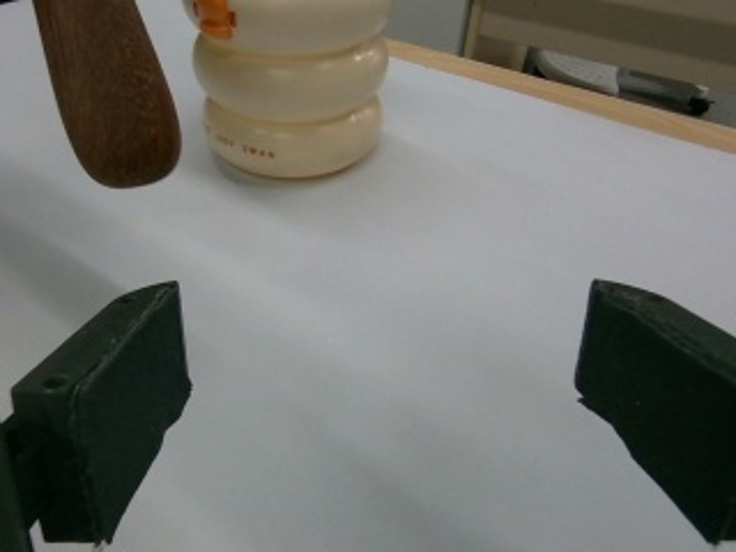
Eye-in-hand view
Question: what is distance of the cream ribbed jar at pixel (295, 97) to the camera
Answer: 234mm

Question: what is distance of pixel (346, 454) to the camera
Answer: 160mm

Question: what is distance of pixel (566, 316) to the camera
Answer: 211mm

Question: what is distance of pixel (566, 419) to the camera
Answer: 175mm

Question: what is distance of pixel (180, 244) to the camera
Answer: 227mm

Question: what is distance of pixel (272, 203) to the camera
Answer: 255mm

